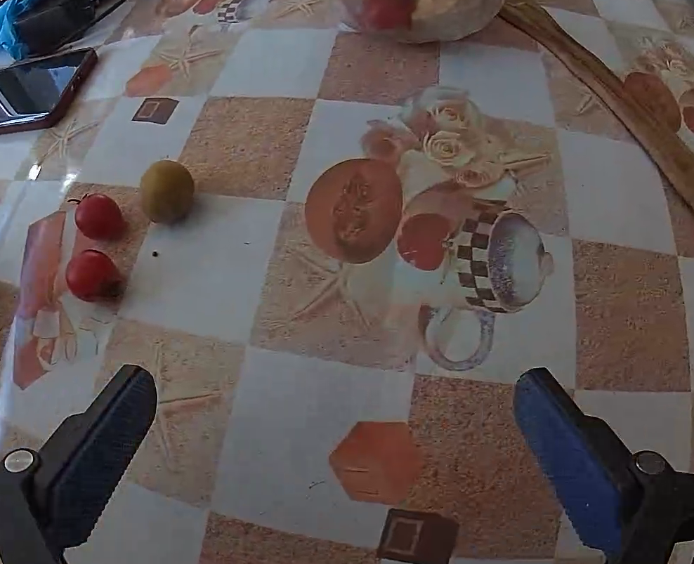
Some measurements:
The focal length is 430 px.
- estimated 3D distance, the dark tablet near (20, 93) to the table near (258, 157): 22.4 cm.
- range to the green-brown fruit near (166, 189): 17.1 cm.
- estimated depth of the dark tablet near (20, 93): 23.6 cm.
